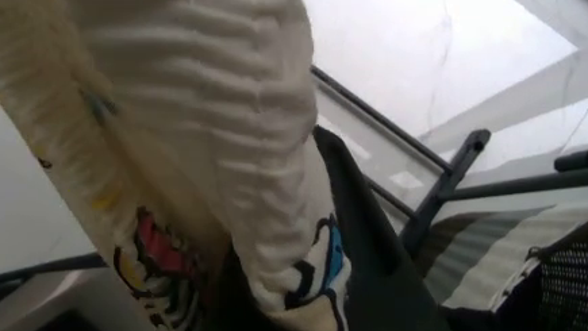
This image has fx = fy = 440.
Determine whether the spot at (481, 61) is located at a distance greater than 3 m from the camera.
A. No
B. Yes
A

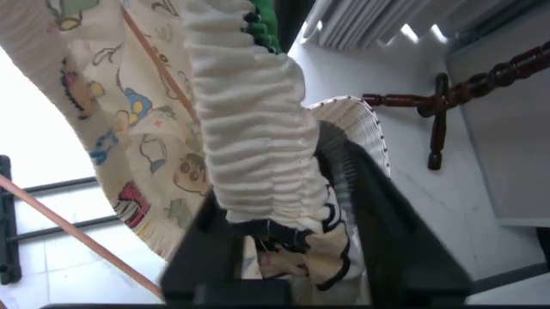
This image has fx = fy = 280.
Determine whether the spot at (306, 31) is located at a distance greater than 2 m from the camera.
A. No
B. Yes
A

